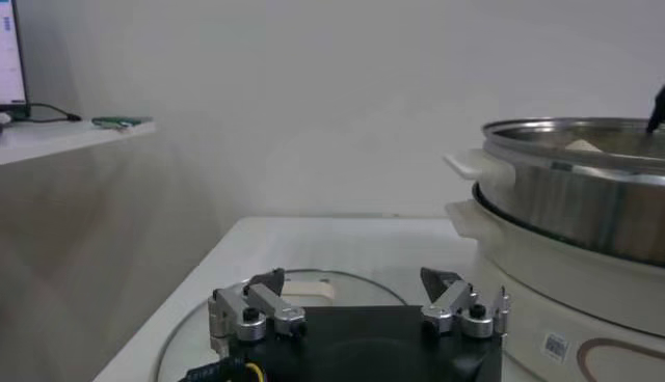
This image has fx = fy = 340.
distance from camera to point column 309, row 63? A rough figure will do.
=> 25 inches
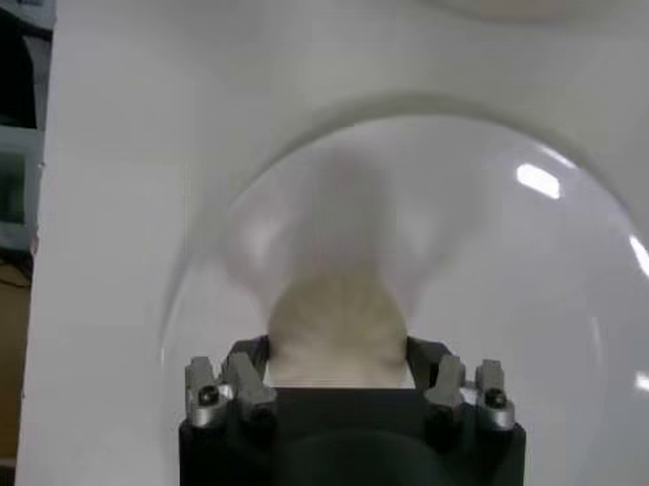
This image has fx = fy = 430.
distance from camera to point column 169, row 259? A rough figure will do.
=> 10 inches
